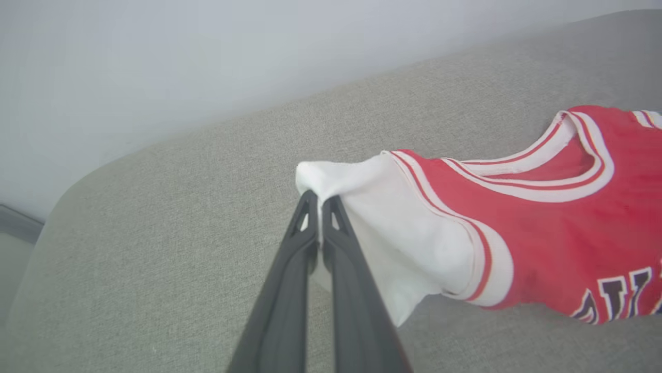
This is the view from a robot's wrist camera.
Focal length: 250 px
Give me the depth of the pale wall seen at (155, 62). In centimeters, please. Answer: around 42.9 centimeters
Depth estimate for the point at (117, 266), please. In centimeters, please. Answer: around 24.9 centimeters
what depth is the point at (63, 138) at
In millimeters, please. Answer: around 479 millimeters
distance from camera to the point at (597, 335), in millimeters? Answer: around 165 millimeters
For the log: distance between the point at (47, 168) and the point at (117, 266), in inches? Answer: around 19.2 inches
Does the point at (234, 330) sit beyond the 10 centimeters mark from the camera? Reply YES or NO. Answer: YES
